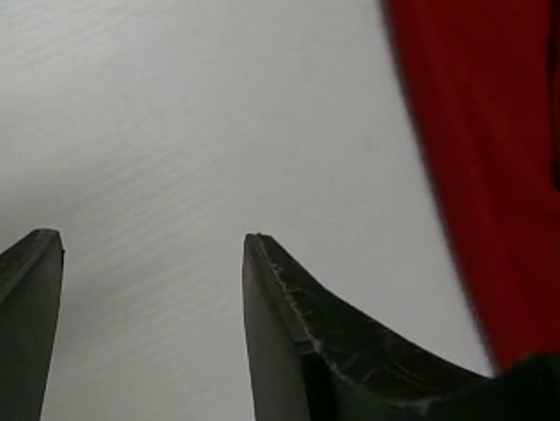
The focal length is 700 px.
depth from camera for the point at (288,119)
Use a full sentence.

Relative to the camera, the point at (288,119) sits at a depth of 28.1 cm.

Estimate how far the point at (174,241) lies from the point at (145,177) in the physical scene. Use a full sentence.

A string stretched from the point at (145,177) to the point at (174,241) would measure 2.8 cm.

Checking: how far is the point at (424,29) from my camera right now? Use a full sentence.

The point at (424,29) sits 29.5 cm from the camera.

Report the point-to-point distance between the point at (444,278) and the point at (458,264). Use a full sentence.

In the real scene, the point at (444,278) and the point at (458,264) are separated by 1.0 cm, point to point.

